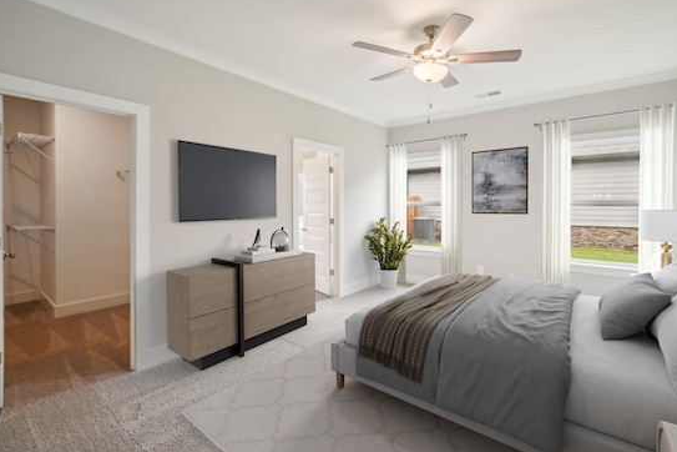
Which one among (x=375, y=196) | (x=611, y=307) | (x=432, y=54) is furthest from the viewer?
(x=375, y=196)

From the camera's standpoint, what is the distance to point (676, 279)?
6.78ft

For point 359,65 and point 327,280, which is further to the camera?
point 327,280

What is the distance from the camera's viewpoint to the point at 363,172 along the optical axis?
517cm

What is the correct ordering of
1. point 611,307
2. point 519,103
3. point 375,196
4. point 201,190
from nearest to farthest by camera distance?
point 611,307 < point 201,190 < point 519,103 < point 375,196

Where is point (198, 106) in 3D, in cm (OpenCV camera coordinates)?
(-131, -113, 311)

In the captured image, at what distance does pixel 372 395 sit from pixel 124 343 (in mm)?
2499

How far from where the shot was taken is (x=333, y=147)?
15.0 ft

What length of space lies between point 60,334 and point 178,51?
306 centimetres

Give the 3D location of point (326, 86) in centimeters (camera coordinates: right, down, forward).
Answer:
(-14, -168, 389)

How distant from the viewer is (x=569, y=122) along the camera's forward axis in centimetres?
396

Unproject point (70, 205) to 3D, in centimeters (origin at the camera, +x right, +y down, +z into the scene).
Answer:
(-322, -26, 413)

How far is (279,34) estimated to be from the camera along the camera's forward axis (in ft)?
8.85

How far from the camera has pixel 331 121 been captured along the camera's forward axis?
4560 millimetres

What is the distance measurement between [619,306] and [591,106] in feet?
10.2

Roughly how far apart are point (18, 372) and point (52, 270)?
1.75 meters

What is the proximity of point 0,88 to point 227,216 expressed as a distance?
1765 millimetres

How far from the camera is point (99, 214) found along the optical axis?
4.35 metres

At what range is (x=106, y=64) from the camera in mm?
2562

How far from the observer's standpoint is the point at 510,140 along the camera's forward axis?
4421mm

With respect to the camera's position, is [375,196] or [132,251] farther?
[375,196]

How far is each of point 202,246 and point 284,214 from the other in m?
1.06

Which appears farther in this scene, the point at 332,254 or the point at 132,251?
the point at 332,254
